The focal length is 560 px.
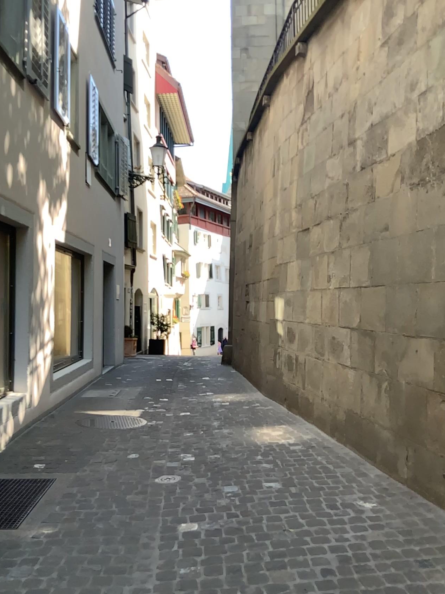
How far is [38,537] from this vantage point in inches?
124

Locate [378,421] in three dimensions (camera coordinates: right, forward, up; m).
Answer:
(1.18, 4.26, -0.94)

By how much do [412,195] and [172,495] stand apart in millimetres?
2592

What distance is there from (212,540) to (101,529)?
66cm

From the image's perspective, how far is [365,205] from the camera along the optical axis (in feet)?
15.2

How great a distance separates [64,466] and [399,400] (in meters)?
2.57

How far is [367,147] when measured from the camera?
4.61 m

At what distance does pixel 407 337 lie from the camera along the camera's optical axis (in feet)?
12.6

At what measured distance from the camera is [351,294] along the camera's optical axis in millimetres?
4842

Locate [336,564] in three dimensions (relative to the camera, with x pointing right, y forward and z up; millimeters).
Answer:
(546, 2712, -1278)

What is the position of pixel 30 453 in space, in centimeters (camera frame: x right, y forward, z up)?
(-161, 475, -131)

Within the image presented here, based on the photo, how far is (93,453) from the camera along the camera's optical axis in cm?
475

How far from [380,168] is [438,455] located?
2173 millimetres

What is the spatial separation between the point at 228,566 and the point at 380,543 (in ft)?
2.66

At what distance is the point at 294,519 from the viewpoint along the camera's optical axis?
326cm

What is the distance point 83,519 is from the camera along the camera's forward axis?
3.38 meters

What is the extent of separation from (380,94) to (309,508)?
3122 mm

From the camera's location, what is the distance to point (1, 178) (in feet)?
15.9
